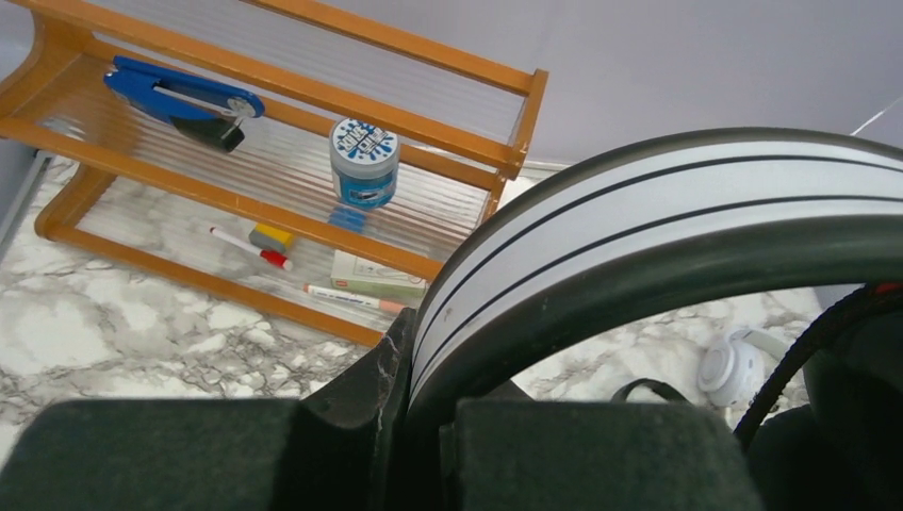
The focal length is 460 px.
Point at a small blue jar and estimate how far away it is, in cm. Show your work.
Position in the image: (365, 151)
Edges: (331, 163), (398, 163)
Apparent span = 398 - 331 = 67 px
Real span ≈ 6.1 cm
Distance = focal length * real span / apparent span = 460 * 6.1 / 67 = 41.9 cm
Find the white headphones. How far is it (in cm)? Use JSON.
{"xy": [732, 367], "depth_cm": 55.2}
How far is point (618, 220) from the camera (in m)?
0.071
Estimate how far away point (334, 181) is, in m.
0.446
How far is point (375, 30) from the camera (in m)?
0.384
